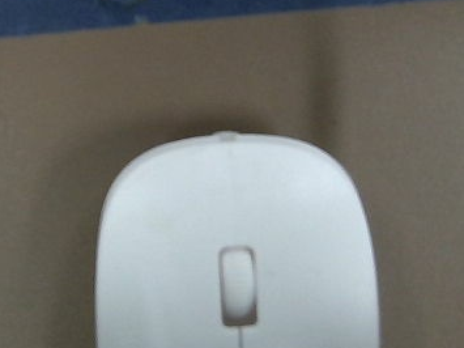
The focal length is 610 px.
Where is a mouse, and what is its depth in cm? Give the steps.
Position in the image: (238, 302)
Edges: (96, 307), (377, 307)
Size in the image = 377 - 96 = 281 px
True size: about 5.8 cm
Depth = focal length * true size / size in the image = 610 * 5.8 / 281 = 12.6 cm
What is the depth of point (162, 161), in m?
0.122
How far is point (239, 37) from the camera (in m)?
0.135
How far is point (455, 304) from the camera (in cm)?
15.5
